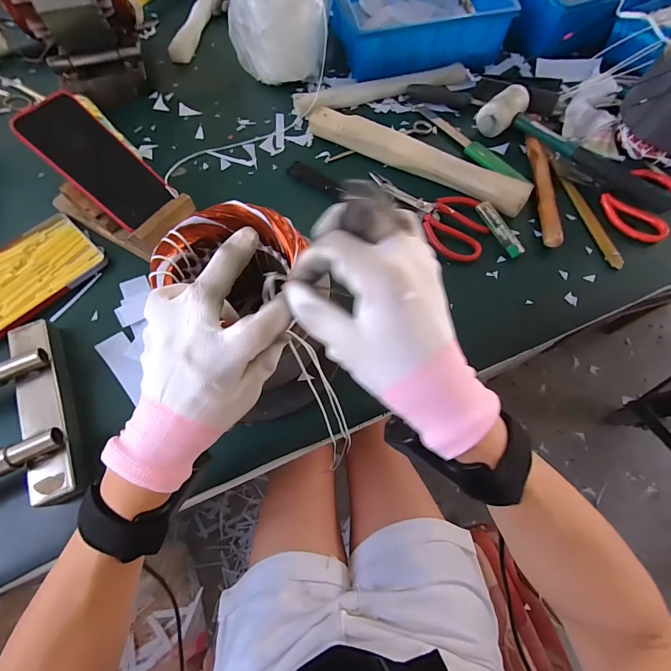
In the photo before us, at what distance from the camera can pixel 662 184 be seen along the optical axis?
17.69 inches

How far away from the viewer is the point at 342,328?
0.619 ft

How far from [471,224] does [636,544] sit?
43.81 inches

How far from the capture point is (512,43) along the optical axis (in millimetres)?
605

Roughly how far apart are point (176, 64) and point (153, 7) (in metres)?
0.181

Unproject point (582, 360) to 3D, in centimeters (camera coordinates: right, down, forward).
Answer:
(84.1, 8.4, 112.8)

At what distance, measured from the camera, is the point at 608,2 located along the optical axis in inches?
20.45

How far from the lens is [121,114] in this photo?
0.544 m

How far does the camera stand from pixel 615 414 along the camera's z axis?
102.8 centimetres

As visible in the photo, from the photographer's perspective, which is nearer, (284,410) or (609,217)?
(284,410)

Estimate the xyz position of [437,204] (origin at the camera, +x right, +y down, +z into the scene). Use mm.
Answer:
(140, -179, 454)

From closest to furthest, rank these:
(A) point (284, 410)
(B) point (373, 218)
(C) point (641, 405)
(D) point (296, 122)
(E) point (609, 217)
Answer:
(B) point (373, 218) < (A) point (284, 410) < (E) point (609, 217) < (D) point (296, 122) < (C) point (641, 405)

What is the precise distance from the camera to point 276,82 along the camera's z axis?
0.562m

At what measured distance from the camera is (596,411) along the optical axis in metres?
1.063

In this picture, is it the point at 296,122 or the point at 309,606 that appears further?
the point at 296,122

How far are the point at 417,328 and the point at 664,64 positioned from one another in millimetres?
578

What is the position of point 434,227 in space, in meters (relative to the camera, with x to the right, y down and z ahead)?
(0.134, -0.145, 0.447)

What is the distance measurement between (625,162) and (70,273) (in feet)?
2.569

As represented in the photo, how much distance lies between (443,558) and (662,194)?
1.853 feet

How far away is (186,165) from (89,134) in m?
0.127

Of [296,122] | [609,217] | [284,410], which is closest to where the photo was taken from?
[284,410]

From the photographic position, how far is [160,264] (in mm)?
258

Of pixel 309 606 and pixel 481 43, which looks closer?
pixel 309 606
